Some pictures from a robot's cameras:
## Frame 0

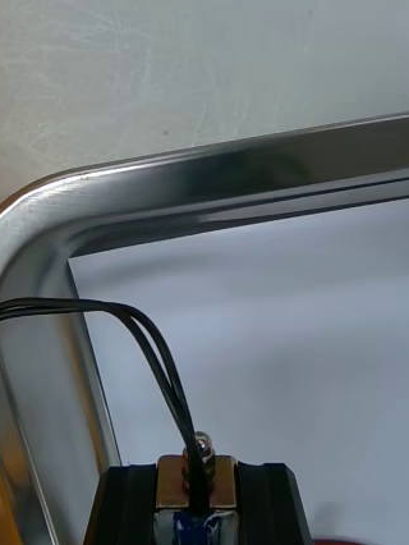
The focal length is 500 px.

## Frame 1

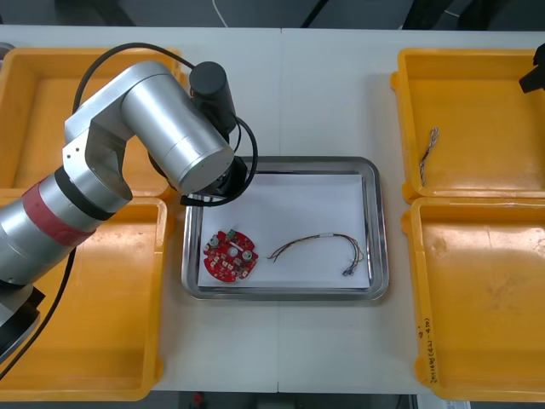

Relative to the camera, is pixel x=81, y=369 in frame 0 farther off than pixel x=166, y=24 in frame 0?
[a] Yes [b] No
a
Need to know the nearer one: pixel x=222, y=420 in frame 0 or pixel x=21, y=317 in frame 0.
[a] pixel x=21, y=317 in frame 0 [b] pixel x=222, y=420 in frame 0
a
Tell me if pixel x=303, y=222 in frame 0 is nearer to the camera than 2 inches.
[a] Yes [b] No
b
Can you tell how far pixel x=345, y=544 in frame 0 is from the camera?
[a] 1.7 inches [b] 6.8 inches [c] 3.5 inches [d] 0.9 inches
b
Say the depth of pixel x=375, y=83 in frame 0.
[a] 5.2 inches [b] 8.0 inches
a
